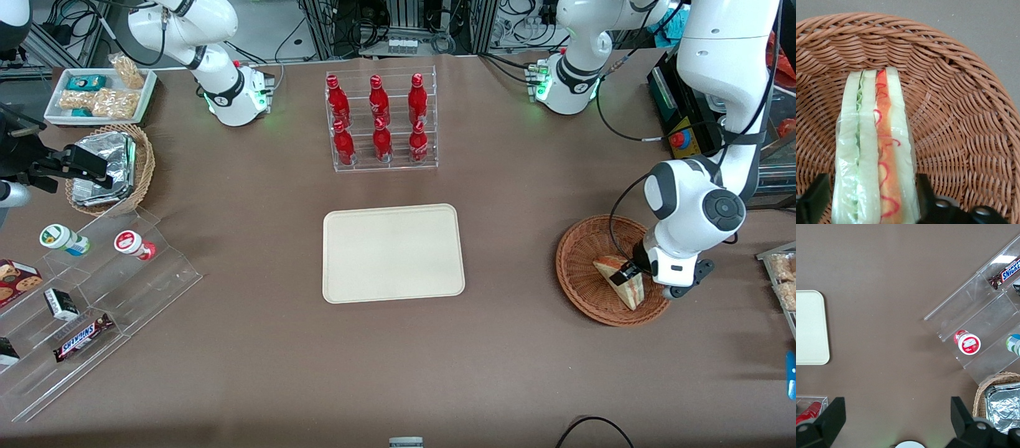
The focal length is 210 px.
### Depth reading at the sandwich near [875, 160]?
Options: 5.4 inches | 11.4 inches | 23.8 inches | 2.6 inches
5.4 inches

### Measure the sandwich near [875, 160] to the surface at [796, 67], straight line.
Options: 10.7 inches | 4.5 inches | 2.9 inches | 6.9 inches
4.5 inches

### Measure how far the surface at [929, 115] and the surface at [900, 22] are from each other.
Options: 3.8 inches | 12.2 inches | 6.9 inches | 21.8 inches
3.8 inches

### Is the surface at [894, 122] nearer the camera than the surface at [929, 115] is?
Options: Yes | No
Yes

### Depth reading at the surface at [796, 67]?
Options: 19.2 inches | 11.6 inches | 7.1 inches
7.1 inches

